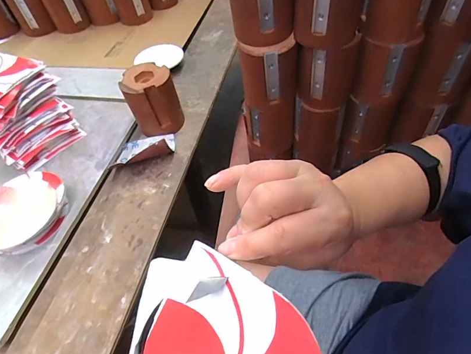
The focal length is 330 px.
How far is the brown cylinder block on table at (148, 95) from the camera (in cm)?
53.9
